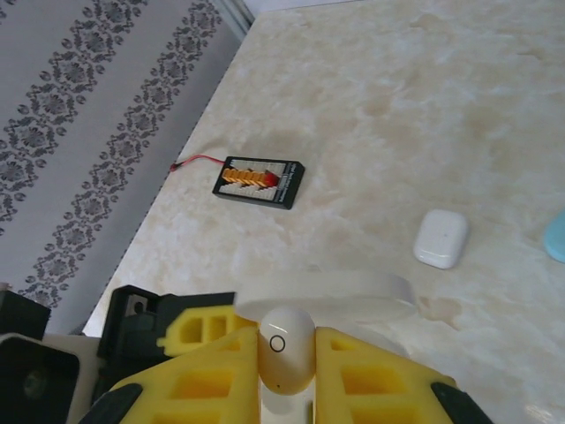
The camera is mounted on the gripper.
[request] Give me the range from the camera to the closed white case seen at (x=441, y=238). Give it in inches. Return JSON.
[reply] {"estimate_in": 13.7}
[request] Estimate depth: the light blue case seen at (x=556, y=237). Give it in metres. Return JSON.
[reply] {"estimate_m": 0.296}
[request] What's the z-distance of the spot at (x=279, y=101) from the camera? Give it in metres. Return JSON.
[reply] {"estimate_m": 0.581}
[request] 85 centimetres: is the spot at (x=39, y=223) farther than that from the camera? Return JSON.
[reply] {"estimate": false}
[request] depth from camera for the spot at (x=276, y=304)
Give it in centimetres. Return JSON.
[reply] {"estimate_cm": 11.1}
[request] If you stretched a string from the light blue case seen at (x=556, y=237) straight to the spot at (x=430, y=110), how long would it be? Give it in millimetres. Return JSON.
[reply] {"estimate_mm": 208}
